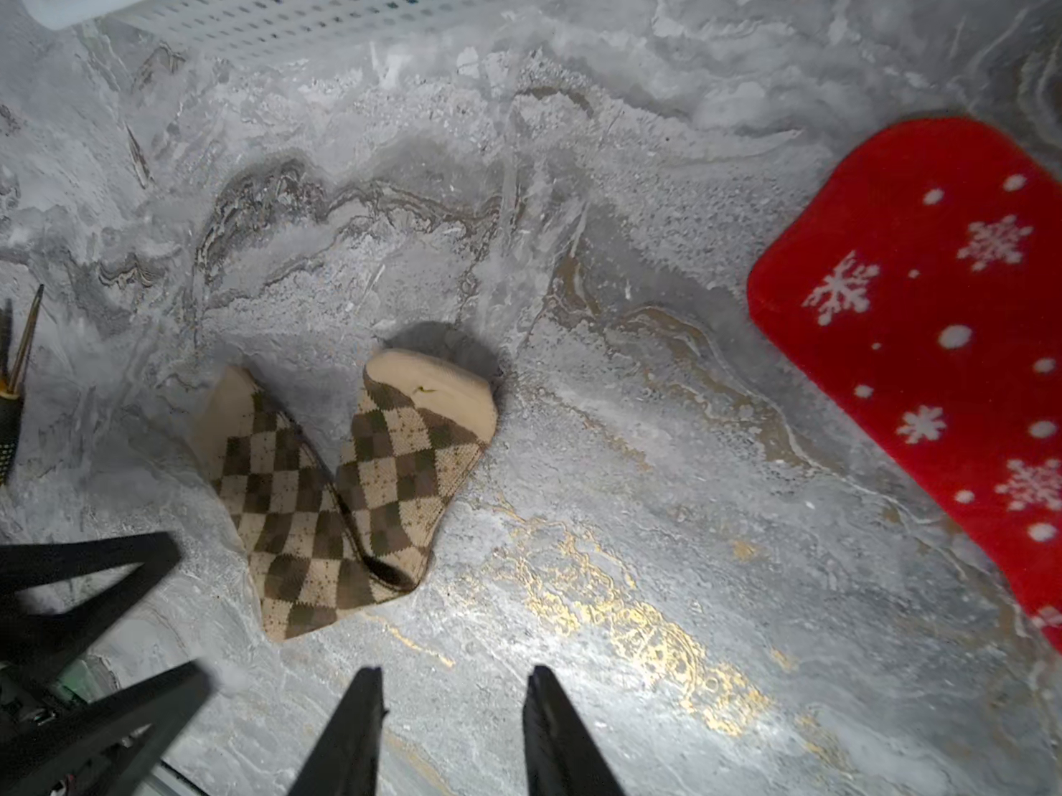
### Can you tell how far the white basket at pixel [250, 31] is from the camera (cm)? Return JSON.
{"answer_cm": 26.4}

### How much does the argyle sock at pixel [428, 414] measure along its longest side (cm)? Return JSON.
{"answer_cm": 10.0}

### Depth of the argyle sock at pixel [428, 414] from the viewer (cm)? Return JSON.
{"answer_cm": 24.4}

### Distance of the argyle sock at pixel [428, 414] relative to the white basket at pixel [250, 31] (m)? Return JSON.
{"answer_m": 0.221}

